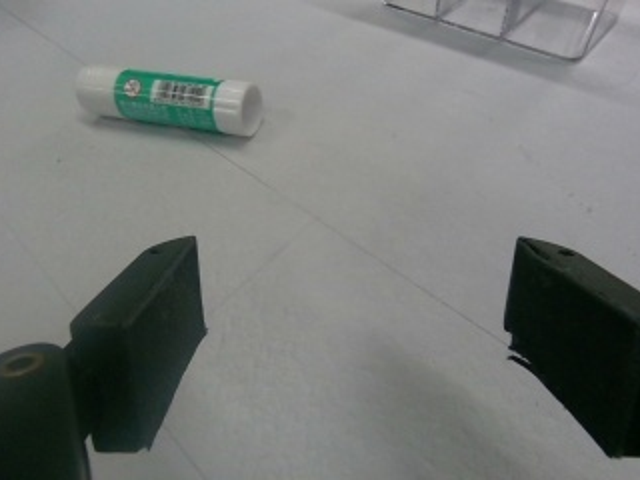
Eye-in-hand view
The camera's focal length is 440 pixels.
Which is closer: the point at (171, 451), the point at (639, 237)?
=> The point at (171, 451).
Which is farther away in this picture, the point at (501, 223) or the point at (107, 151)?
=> The point at (107, 151).
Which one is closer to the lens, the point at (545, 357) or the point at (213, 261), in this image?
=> The point at (545, 357).
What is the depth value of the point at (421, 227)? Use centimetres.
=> 17.6 centimeters.
